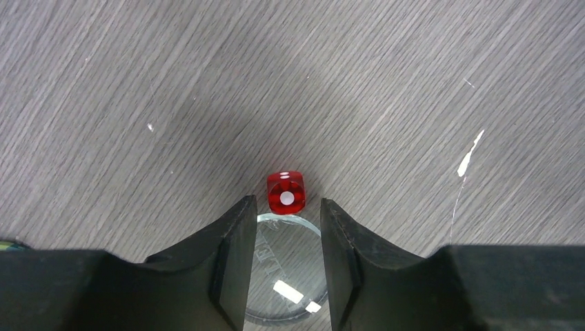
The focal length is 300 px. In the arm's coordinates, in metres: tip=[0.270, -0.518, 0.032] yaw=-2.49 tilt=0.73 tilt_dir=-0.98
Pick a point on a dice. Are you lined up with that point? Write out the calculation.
Dice: pixel (287, 198)
Going straight down, the gripper lands at: (286, 202)
Offset right in the picture ~ 0.000 m
Offset up in the picture ~ 0.004 m
Picture right, in the arm's axes = (cos(yaw), sin(yaw)) = (cos(-2.49), sin(-2.49)) = (-0.795, -0.606)
Picture up, in the arm's axes = (-sin(yaw), cos(yaw)) = (0.606, -0.795)
Move = offset right * picture right + offset up * picture up = 0.000 * (-0.795, -0.606) + 0.004 * (0.606, -0.795) = (0.002, -0.003) m
Target = tip + move = (0.270, -0.518) + (0.002, -0.003) = (0.272, -0.521) m
Distance to move = sqrt(0.002**2 + (-0.003)**2) = 0.004 m
Lined up (within 0.02 m)? 0.004 < 0.02, so yes
